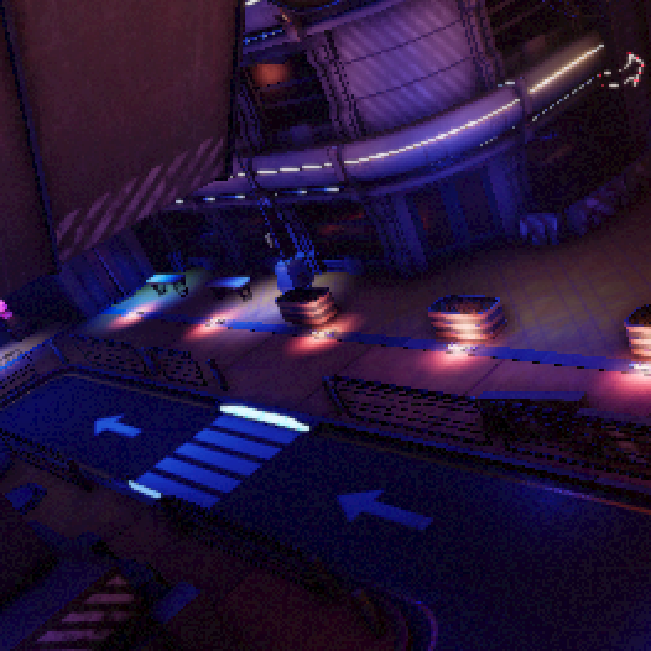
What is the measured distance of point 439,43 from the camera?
2489 cm

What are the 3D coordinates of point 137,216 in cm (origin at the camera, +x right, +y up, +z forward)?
(-236, 129, 1164)

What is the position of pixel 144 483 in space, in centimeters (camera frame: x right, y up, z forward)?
(-479, -449, 2235)

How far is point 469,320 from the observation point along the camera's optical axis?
21495mm

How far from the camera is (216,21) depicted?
10346 mm

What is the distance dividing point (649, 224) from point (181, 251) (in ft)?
73.3

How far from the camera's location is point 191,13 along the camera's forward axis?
9982mm

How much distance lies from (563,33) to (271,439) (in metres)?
17.0

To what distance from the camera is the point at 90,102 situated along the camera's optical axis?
9724 mm

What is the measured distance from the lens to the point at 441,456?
17.7 meters

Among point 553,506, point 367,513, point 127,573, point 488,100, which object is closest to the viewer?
point 127,573

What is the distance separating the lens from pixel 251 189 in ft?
102

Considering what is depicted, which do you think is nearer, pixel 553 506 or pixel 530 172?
pixel 553 506

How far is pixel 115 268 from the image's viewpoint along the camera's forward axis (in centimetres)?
3934

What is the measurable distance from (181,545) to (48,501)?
660 centimetres

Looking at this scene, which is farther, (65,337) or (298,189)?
(65,337)

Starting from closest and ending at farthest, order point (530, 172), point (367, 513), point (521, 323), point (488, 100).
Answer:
point (367, 513), point (521, 323), point (488, 100), point (530, 172)

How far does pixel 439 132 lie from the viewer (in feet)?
81.1

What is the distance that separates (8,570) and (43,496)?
13.2 metres

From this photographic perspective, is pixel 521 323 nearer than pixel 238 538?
No

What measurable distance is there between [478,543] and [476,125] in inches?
565

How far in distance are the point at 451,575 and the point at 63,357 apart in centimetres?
2362

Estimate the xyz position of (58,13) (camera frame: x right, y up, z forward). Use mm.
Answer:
(-2356, 2746, 8716)
